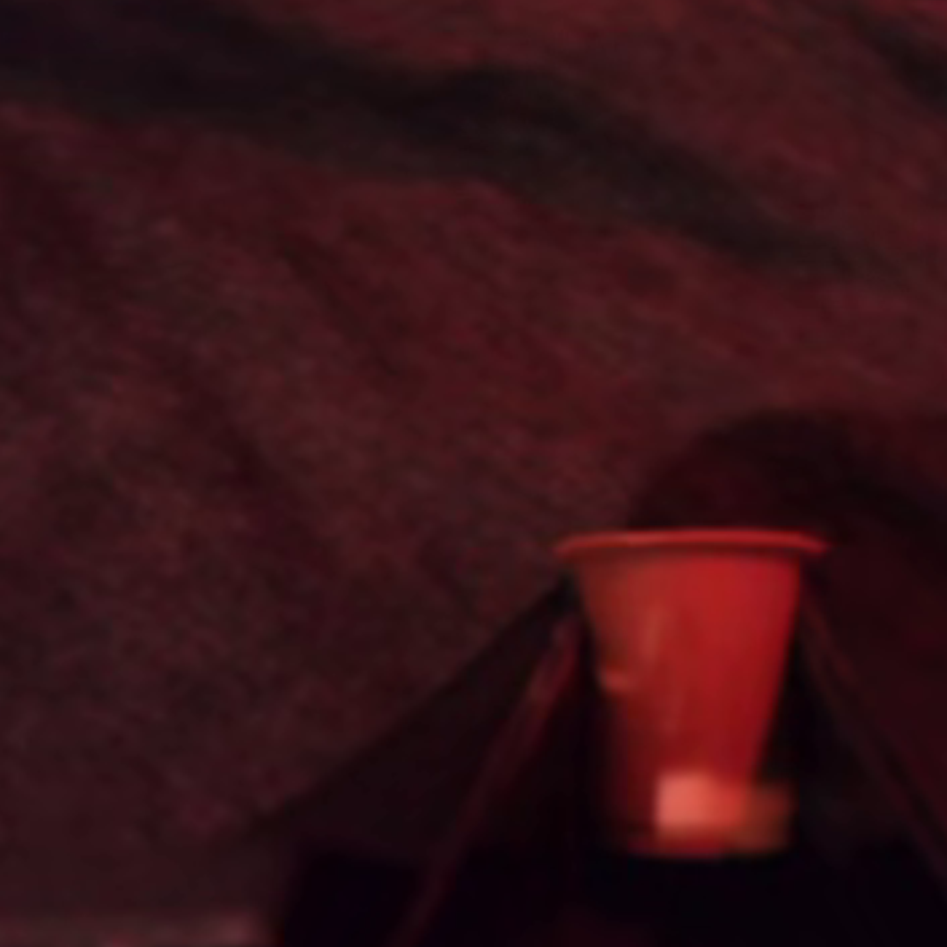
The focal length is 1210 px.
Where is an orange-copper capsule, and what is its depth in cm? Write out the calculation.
Position in the image: (682, 680)
Opposite edges: (692, 529), (692, 857)
Apparent span = 857 - 529 = 328 px
Real span ≈ 2.8 cm
Depth = focal length × real span / apparent span = 1210 × 2.8 / 328 = 10.3 cm
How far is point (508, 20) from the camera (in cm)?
16.4
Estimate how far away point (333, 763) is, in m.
0.119
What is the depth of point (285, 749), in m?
0.119
